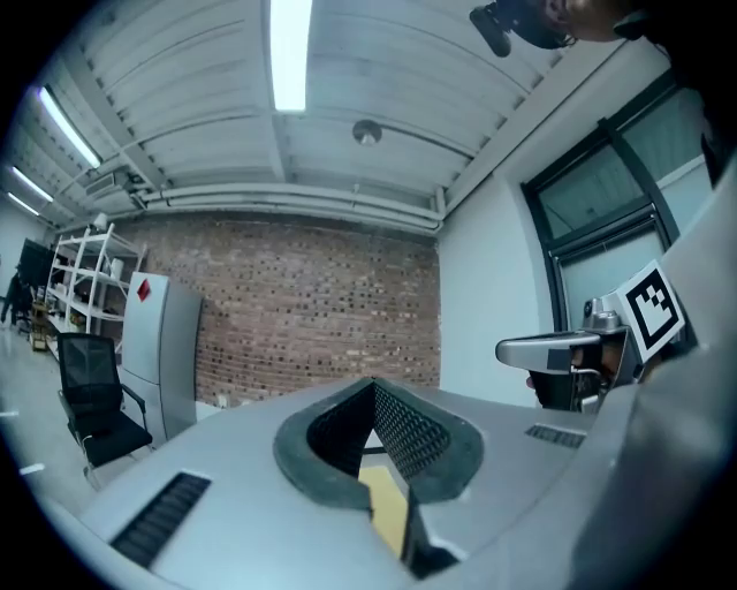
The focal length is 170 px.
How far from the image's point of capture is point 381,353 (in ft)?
5.492

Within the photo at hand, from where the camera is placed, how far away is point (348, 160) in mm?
1429

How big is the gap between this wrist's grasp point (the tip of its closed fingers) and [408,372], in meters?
1.799

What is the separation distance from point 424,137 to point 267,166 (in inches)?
61.66

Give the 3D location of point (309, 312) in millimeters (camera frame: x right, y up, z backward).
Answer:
(-582, -187, -1595)

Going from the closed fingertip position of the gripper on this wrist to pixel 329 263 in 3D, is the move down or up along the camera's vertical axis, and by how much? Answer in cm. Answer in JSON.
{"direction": "up", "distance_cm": 36.1}

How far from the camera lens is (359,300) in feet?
5.675

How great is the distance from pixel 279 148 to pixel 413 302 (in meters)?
1.963

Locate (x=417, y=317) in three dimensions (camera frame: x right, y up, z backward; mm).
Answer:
(510, -262, -1831)

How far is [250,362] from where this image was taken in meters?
1.375

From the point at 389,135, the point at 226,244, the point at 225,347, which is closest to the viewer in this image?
the point at 389,135

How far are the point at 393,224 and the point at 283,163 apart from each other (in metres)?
1.264

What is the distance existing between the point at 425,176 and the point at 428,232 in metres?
0.624

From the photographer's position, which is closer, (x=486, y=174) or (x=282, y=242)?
(x=486, y=174)

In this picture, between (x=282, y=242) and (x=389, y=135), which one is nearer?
(x=389, y=135)

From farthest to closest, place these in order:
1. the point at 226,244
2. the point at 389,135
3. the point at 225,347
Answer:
1. the point at 226,244
2. the point at 225,347
3. the point at 389,135

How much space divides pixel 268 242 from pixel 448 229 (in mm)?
1998

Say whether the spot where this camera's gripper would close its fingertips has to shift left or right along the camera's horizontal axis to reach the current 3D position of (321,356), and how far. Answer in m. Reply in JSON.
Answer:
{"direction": "left", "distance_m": 0.462}

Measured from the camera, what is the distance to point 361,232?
1.884m

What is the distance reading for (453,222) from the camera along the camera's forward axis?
1.786 meters

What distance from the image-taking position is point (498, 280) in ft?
3.875

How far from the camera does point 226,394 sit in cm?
124.3

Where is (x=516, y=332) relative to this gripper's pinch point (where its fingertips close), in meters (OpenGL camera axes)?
(1.000, -0.217, -0.865)

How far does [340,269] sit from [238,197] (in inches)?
50.78

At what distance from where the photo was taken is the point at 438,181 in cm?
160.5

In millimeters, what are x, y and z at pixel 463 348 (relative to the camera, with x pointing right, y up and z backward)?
(880, -524, -1486)
